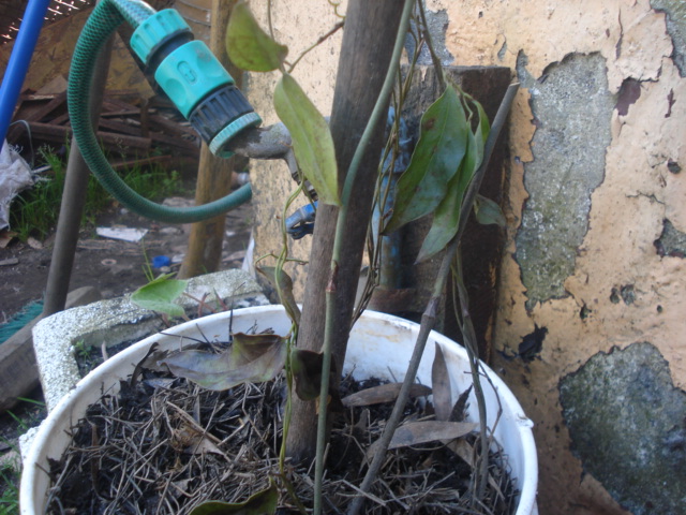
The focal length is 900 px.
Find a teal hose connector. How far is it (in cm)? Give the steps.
Position in the image: (193, 79)
Opposite edges: (146, 19), (235, 134)
Span in pixels = √((235 - 146)² + (134 - 19)²) = 145 px
Actual span ≈ 9.5 cm
Distance from the camera = focal length · actual span / span in pixels = 900 · 9.5 / 145 = 59.0 cm
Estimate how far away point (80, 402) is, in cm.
63.1
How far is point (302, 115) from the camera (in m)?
0.524
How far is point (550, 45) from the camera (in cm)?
66.3
